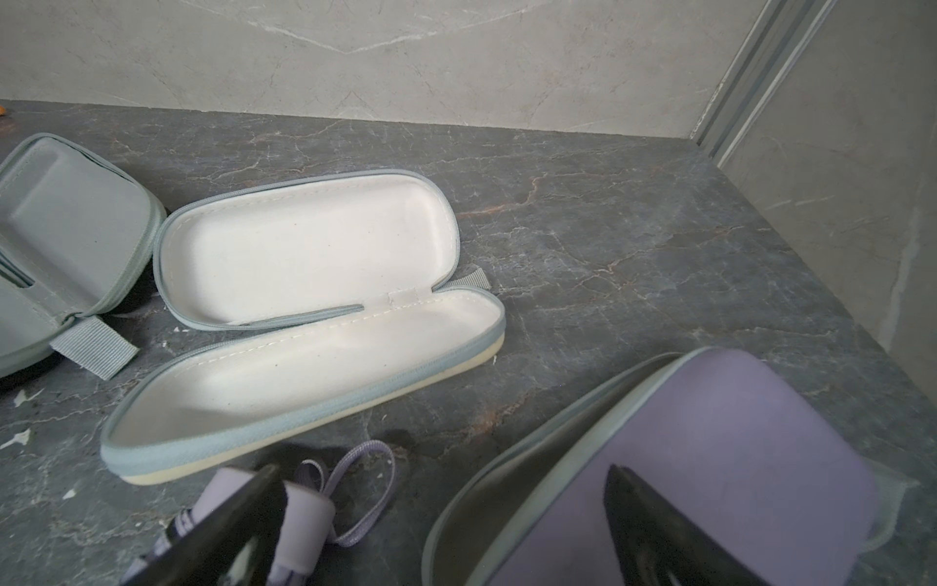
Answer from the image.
Turn this photo 90° to the right: does the lavender umbrella located at [304, 513] end up below or above the lavender sleeve located at [710, 456]? above
After a quarter turn clockwise, is the cream sleeve located at [304, 263] above or below the lavender sleeve located at [710, 456]? above
If a curtain were drawn across the photo starting from the right edge, would the lavender umbrella located at [304, 513] be hidden before the centre is? no
If I add a logo on one half, which half keeps it off the cream sleeve located at [304, 263], left or right? right
If the two objects were actually the same size, which would look smaller in the image, the lavender umbrella located at [304, 513] or the cream sleeve located at [304, 263]? the cream sleeve
